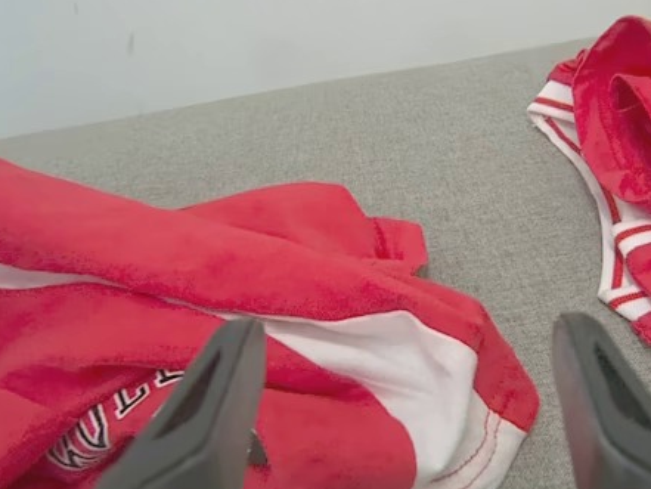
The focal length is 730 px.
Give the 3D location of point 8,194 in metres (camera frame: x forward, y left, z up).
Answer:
(0.245, 0.099, 0.015)

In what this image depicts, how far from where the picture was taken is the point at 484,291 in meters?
0.259

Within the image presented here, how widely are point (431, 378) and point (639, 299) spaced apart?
9.2cm

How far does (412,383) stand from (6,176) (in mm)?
152

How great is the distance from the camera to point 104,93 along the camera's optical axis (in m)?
0.685

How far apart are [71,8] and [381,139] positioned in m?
0.386

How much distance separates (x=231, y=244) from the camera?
0.698 ft

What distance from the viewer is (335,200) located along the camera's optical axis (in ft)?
0.908

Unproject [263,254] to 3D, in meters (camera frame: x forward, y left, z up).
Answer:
(0.209, 0.017, -0.003)

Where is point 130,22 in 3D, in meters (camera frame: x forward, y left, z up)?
(0.654, 0.160, 0.185)

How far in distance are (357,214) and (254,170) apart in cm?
11.0

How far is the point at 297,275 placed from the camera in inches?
8.00

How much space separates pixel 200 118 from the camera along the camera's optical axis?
0.453 metres

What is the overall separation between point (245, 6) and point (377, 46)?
0.116 m

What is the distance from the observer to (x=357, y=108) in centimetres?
42.4

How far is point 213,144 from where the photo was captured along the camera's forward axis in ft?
1.353

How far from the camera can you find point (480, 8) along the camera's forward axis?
2.118 ft
